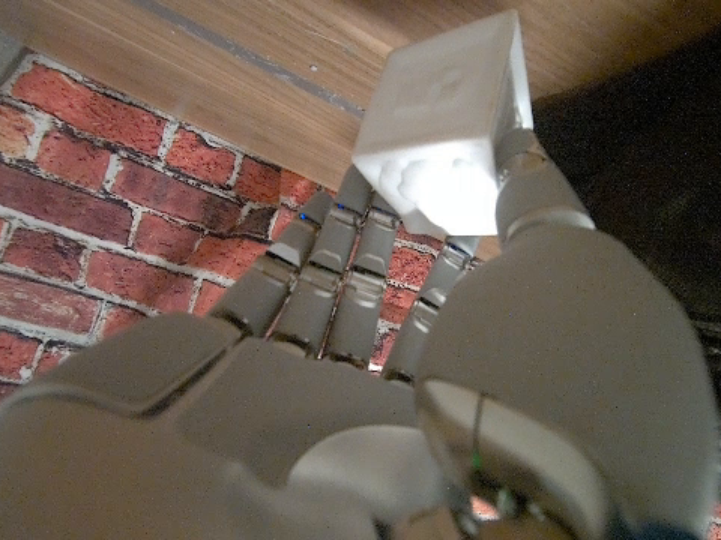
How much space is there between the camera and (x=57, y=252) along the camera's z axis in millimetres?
522

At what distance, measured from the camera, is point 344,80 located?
26.9cm

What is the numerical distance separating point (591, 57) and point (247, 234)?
45.9 cm

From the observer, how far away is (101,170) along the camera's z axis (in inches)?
20.66

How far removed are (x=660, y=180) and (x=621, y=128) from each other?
6.5cm

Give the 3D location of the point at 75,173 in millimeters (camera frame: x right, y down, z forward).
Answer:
(-403, -127, 519)

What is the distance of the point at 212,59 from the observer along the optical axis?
32.4 centimetres

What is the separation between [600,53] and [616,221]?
3.16 inches

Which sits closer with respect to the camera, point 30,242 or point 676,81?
point 676,81

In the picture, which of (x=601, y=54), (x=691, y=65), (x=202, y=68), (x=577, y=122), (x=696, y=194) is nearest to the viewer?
(x=696, y=194)

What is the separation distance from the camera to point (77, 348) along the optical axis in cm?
53.9

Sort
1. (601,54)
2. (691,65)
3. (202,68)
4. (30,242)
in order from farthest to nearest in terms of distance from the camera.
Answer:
(30,242) > (202,68) > (601,54) > (691,65)

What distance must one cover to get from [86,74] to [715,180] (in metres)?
0.67

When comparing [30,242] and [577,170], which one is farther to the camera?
[30,242]

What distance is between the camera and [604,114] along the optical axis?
0.18 metres

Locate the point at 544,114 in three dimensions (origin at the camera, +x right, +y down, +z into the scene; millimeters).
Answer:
(117, -91, 205)

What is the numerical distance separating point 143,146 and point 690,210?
626 millimetres

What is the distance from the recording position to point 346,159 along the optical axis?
1.348 ft

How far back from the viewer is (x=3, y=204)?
500mm

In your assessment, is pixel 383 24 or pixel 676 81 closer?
pixel 676 81

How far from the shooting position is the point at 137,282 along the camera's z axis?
1.803 feet

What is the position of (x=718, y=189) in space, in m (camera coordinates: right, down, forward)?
(0.119, -0.025, 0.101)

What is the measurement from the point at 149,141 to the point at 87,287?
22.1cm
